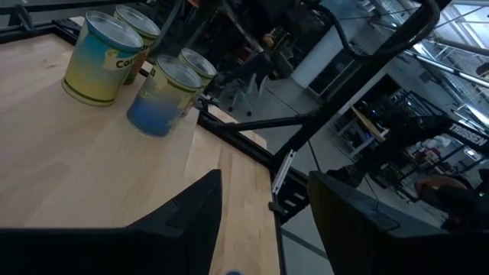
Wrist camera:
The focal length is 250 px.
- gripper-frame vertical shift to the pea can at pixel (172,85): 0.013 m up
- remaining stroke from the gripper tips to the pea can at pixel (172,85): 0.226 m
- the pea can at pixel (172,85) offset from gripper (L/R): 0.106 m left
